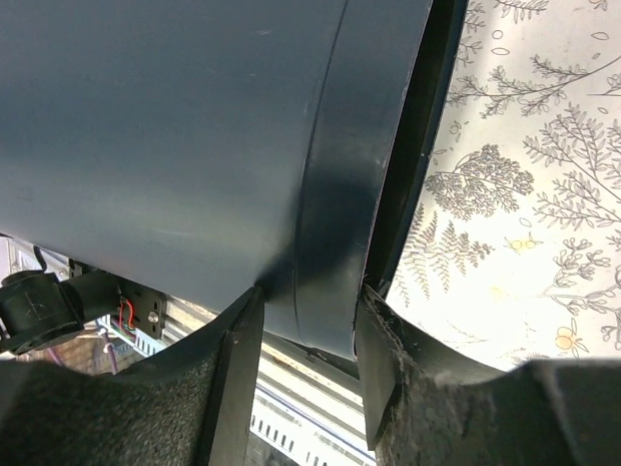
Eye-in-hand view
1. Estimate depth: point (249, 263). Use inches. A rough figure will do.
5
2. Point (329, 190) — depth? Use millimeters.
116
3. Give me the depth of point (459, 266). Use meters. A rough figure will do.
0.31
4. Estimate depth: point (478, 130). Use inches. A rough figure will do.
11
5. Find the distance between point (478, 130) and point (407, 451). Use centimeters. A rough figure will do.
27
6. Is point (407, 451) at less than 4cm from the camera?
Nope
